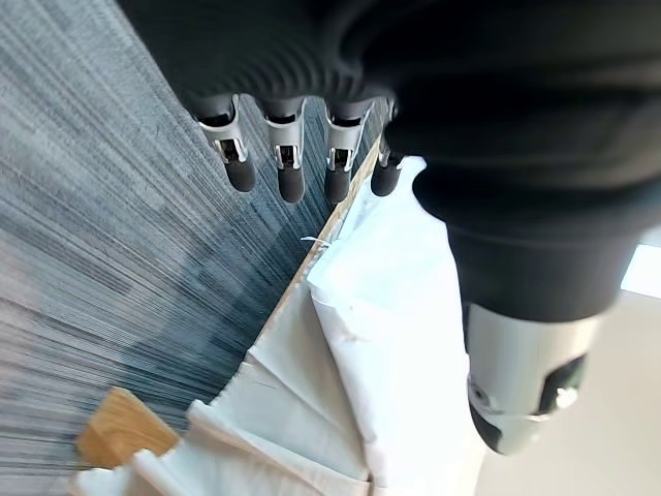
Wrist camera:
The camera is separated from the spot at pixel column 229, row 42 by 68 millimetres.
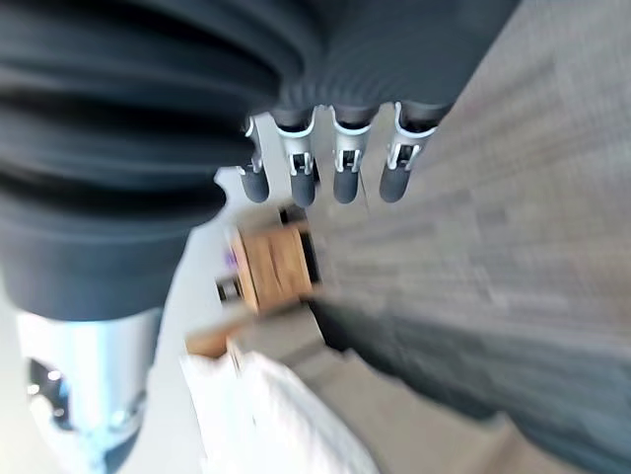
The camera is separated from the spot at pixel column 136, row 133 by 51 millimetres.
